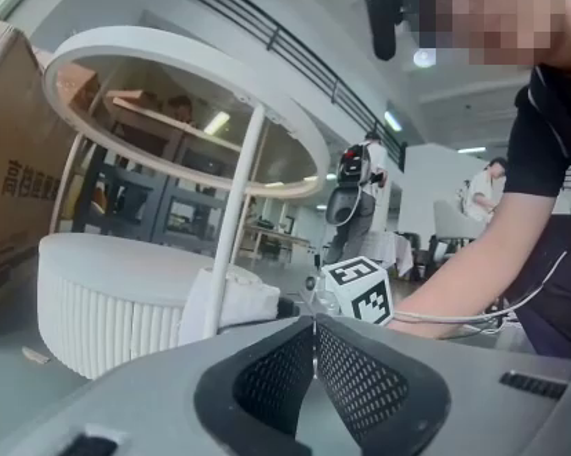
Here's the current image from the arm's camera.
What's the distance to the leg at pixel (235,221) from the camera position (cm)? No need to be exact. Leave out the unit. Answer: 19
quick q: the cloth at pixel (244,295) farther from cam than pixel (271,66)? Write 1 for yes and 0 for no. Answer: 0
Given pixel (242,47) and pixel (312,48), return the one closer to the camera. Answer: pixel (242,47)
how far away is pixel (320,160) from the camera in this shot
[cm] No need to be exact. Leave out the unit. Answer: 32
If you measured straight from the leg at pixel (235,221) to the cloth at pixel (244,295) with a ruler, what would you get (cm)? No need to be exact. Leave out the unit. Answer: 8
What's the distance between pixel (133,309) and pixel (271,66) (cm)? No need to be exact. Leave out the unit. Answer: 337
